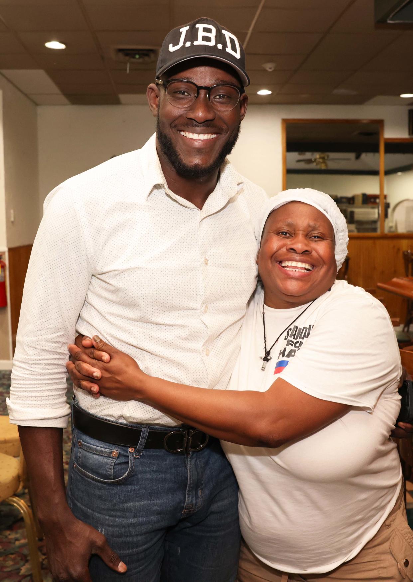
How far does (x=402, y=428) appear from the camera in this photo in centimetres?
148

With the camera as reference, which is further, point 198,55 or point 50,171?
point 50,171

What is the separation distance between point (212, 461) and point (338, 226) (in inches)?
29.2

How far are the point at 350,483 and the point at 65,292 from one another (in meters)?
0.87

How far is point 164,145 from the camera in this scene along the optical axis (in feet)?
4.61

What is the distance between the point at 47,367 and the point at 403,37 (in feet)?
16.5

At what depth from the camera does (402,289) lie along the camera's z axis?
3.73 metres

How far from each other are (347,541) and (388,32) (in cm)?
477

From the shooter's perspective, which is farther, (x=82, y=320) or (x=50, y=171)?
(x=50, y=171)

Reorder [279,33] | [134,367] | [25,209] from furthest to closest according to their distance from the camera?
[25,209] → [279,33] → [134,367]

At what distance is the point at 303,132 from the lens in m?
8.14

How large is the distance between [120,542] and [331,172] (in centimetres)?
776

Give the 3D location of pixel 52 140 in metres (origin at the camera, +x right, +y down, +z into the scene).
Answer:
(-2.30, -2.24, 7.89)

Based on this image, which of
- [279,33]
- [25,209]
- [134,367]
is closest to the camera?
[134,367]

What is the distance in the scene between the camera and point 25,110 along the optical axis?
7273 mm

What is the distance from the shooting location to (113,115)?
7895 millimetres

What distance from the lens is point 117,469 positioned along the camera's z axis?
51.5 inches

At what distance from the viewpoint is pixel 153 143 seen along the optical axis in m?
1.44

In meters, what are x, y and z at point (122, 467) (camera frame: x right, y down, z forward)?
(-0.21, 0.44, 1.31)

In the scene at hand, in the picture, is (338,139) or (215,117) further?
(338,139)

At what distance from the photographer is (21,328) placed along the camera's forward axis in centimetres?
129

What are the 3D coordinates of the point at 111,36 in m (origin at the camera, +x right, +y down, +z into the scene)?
(-0.89, -2.40, 5.00)

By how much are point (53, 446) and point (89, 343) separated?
277mm
